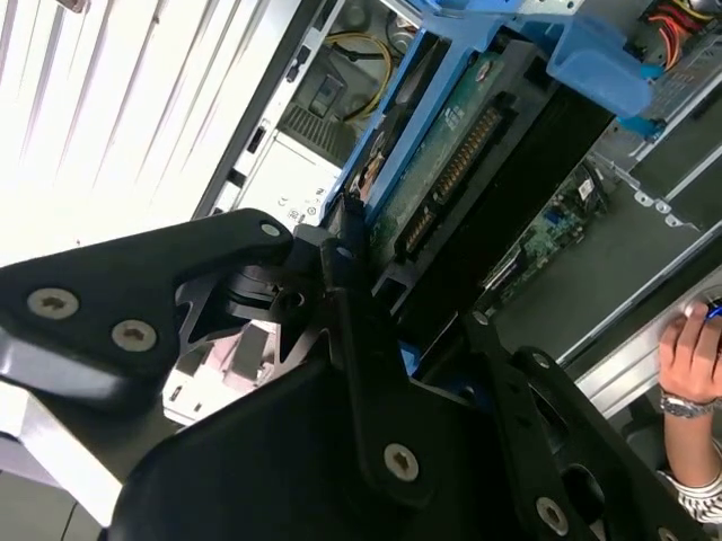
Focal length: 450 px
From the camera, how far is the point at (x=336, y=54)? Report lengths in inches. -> 16.7
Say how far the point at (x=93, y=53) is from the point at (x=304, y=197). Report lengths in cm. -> 29.1
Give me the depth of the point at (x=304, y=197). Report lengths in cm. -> 34.0
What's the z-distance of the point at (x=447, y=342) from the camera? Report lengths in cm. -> 12.2
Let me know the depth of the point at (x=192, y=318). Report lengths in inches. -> 3.8
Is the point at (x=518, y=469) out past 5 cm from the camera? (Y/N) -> Y.
